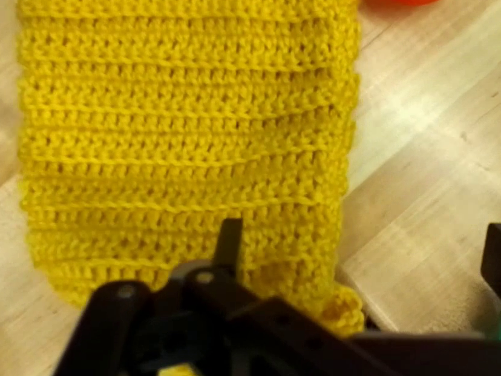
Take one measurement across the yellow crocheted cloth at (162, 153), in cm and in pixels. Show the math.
Physical span ~ 15.9 cm
Edges: (19, 155), (347, 151)
Apparent span = sqrt((347 - 19)**2 + (155 - 151)**2) = 328 px
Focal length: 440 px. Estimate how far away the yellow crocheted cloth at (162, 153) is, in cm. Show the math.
Distance = focal length * physical span / apparent span = 440 * 15.9 / 328 = 21.3 cm
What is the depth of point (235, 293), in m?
0.109
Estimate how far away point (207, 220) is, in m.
0.210
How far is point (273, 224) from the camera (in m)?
0.205
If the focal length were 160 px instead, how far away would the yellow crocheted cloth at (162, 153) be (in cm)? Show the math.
Distance = focal length * physical span / apparent span = 160 * 15.9 / 328 = 7.8 cm
